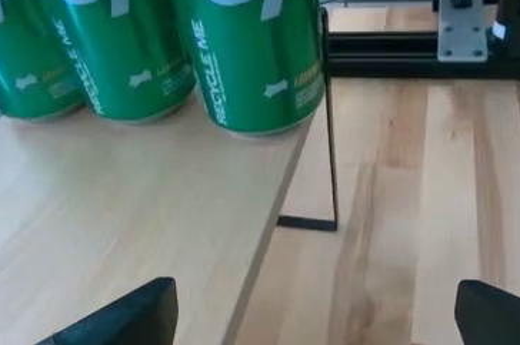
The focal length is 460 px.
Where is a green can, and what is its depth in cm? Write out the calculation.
Position in the image: (242, 43)
Edge pixels: (183, 46), (322, 41)
Span in the image = √((322 - 183)² + (46 - 41)²) = 139 px
Actual span ≈ 6.3 cm
Distance from the camera = focal length · actual span / span in the image = 460 · 6.3 / 139 = 20.8 cm
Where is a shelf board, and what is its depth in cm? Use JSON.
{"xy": [72, 228], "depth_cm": 21.1}
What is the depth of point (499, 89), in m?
0.481
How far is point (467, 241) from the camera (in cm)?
35.6
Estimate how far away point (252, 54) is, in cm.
20.2
